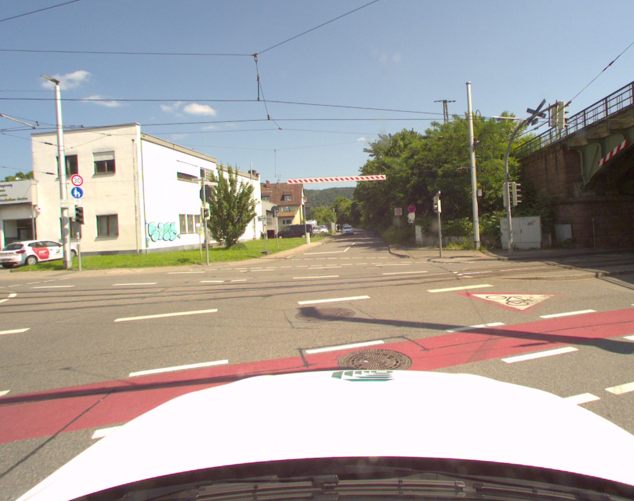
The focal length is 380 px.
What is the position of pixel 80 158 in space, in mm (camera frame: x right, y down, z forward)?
(-15921, -6228, 27295)

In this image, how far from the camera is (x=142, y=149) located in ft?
88.9

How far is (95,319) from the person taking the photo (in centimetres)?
742

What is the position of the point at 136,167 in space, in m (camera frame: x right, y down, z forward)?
(-11.87, -5.55, 26.33)

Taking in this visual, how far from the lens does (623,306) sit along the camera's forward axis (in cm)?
615

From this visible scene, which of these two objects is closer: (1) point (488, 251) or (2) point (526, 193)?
(1) point (488, 251)

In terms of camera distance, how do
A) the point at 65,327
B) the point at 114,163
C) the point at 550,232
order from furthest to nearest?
the point at 114,163, the point at 550,232, the point at 65,327

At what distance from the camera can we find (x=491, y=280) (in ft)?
29.5

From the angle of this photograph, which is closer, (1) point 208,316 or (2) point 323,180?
(1) point 208,316

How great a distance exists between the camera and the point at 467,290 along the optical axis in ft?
26.4

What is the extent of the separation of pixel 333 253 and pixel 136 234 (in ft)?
43.9

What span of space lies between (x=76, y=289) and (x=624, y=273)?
618 inches

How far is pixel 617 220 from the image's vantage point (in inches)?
728

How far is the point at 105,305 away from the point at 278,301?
4.11 metres

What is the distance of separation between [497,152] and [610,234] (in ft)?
25.5

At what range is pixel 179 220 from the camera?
100 feet

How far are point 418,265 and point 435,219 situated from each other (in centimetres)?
920

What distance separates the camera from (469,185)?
24345 millimetres

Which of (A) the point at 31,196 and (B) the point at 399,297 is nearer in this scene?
(B) the point at 399,297

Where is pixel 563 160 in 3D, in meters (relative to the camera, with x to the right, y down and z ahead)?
(13.54, -4.87, 19.04)

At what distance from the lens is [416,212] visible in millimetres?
28399

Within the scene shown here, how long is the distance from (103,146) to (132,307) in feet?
74.3

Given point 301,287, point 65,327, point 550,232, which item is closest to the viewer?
point 65,327
